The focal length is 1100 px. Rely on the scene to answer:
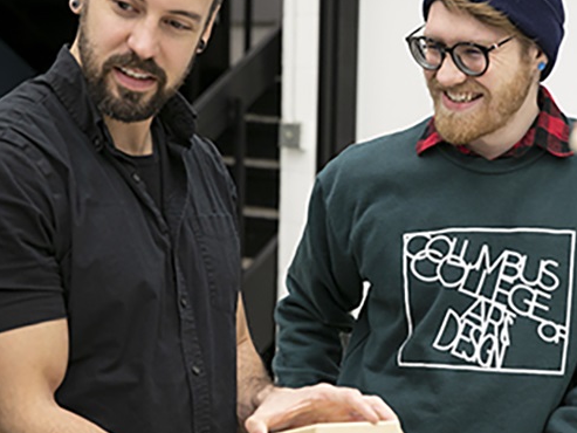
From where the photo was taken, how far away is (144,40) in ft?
5.11

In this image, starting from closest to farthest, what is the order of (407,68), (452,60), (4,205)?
1. (4,205)
2. (452,60)
3. (407,68)

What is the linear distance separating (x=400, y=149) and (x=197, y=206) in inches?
15.5

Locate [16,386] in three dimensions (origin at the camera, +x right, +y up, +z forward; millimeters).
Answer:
(-338, -212, 1380)

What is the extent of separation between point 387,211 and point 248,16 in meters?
3.64

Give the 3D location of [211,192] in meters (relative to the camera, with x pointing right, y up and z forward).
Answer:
(-0.13, 0.04, 1.83)

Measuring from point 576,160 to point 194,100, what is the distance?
355 cm

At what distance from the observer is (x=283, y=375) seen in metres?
1.98

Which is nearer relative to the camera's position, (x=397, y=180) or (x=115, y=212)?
(x=115, y=212)

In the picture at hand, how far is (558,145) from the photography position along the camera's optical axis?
182 cm

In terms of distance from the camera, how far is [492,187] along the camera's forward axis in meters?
1.82

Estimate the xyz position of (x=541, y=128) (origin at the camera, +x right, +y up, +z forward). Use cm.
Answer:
(43, 15, 183)

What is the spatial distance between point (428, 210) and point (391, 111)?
8.62ft

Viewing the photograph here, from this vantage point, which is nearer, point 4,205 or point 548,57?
point 4,205

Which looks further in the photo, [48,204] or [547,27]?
[547,27]

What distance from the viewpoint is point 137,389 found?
1540mm

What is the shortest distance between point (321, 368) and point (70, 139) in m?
0.68

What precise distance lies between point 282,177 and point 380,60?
25.3 inches

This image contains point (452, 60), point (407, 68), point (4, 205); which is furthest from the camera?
point (407, 68)

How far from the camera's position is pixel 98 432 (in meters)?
1.44

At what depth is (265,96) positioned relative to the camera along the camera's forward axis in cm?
598

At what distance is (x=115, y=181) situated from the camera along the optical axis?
5.23 feet

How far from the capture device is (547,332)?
1749 mm
